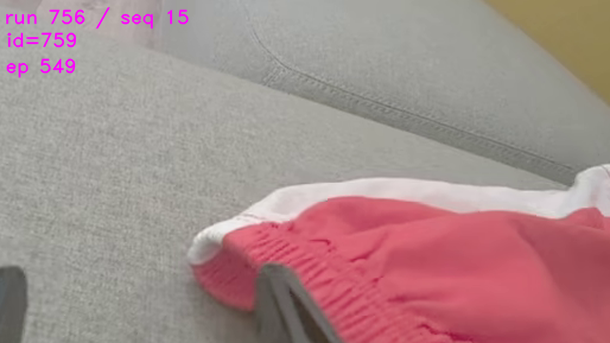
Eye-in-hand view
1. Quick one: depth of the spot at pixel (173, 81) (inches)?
12 in
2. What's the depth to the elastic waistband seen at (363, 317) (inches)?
6 in
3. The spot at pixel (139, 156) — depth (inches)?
9 in
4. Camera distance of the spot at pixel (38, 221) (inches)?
7 in
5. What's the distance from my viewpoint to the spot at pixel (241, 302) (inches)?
7 in
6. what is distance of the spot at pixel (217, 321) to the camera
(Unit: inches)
7 in
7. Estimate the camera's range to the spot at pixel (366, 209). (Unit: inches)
7 in
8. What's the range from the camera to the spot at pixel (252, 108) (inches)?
12 in
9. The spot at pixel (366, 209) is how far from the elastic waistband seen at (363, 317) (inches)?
2 in
